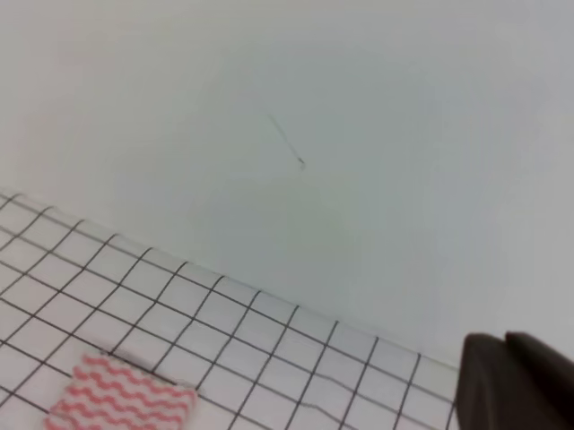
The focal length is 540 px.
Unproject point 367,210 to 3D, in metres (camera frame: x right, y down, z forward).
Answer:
(0.087, -0.019, 0.527)

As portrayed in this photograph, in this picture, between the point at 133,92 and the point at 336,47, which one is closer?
the point at 336,47

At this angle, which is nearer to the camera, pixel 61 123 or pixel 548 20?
pixel 548 20

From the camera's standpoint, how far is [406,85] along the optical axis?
0.439 m

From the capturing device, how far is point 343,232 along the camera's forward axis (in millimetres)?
556

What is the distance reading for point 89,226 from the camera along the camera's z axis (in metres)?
0.699

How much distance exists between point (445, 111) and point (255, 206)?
0.222m

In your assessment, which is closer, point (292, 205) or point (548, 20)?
point (548, 20)

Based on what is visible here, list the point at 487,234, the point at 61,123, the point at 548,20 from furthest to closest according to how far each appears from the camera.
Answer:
the point at 61,123
the point at 487,234
the point at 548,20

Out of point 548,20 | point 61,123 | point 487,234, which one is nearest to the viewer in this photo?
point 548,20

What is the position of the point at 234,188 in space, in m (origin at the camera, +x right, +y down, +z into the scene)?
(-0.045, -0.045, 0.578)

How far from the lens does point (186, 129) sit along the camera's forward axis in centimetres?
55.5

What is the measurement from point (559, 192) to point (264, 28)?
276 millimetres

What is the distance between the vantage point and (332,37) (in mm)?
439

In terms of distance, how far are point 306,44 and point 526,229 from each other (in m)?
0.246

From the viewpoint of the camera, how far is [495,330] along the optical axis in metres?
0.564

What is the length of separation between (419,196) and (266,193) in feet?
0.509

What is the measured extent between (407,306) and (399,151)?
19.4 cm

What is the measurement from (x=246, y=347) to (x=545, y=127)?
0.373m

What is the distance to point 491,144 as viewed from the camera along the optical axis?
440mm

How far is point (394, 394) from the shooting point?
1.982ft

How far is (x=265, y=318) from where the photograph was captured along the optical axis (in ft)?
2.131

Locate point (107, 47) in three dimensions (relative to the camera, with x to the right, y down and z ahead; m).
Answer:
(-0.166, -0.180, 0.536)
